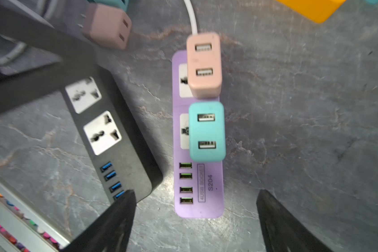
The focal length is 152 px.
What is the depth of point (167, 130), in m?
0.187
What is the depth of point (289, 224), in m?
0.066
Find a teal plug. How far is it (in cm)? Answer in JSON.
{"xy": [207, 132], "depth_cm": 10.6}
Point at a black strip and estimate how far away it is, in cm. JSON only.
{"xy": [108, 132], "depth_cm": 16.3}
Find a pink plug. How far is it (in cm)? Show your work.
Position in the image: (204, 64)
Edges: (187, 66), (221, 64)
Size in pixels = √((221 − 187)² + (66 − 64)²) = 34 px
Real size ≈ 2.5 cm
Depth = focal length × real size ÷ size in pixels = 152 × 2.5 ÷ 34 = 11.2 cm
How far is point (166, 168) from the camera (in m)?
0.183
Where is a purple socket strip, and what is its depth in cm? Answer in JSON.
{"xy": [199, 193], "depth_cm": 14.7}
